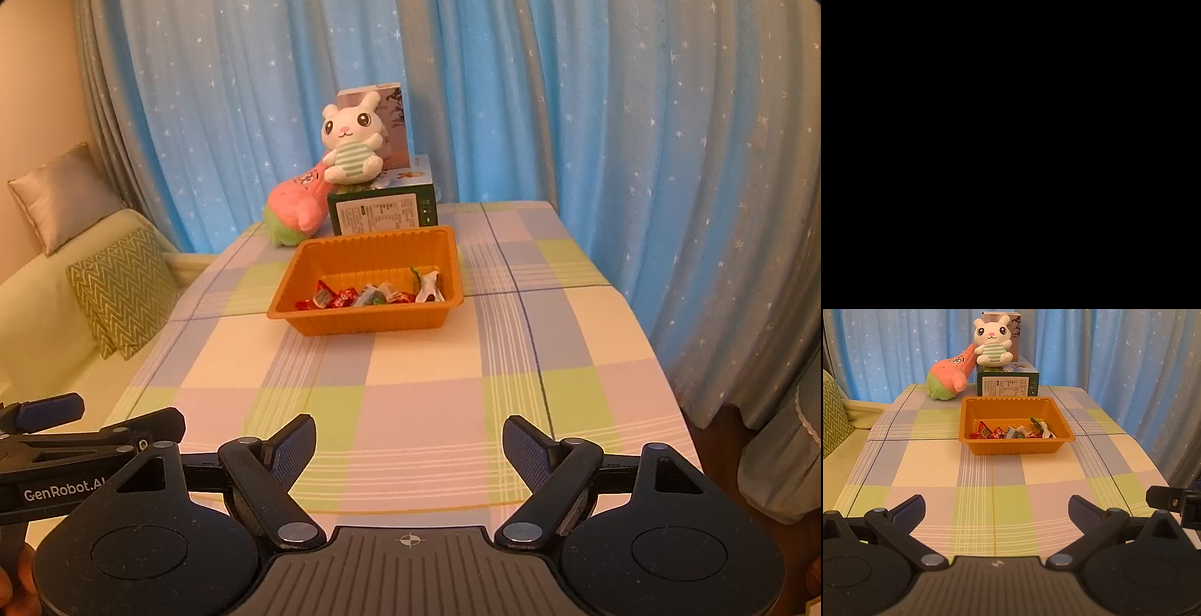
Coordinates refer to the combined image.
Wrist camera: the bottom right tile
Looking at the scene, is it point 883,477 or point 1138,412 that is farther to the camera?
point 1138,412

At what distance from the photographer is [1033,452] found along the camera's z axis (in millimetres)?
550

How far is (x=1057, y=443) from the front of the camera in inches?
20.70

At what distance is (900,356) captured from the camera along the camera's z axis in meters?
1.000

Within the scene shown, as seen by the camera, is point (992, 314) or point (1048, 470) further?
point (992, 314)

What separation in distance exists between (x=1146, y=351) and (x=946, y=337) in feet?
3.248

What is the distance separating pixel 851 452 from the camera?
97.1 cm

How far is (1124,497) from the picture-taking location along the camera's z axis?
45.6cm

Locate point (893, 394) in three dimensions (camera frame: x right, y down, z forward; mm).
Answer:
(-744, -418, 1195)

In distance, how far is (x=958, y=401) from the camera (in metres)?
0.747

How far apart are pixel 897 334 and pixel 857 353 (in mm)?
356

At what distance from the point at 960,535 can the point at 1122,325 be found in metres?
1.053

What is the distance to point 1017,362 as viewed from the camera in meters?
0.753

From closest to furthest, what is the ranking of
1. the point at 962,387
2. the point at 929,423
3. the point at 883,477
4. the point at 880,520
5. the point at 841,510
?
the point at 880,520 < the point at 841,510 < the point at 883,477 < the point at 929,423 < the point at 962,387

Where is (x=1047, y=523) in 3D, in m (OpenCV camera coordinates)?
(0.067, 0.115, 0.400)

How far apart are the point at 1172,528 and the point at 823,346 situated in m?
1.736

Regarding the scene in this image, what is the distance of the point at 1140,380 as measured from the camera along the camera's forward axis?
90.4 cm

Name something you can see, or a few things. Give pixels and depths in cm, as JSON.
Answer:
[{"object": "table", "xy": [991, 475], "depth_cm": 48.7}, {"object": "orange tray", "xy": [1016, 449], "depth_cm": 52.4}, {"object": "taller box", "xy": [1013, 328], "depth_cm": 68.1}, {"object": "green box", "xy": [1007, 382], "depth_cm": 67.9}, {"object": "wrapped snacks", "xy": [1012, 432], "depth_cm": 57.5}, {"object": "white plush rabbit", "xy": [993, 342], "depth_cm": 62.8}]
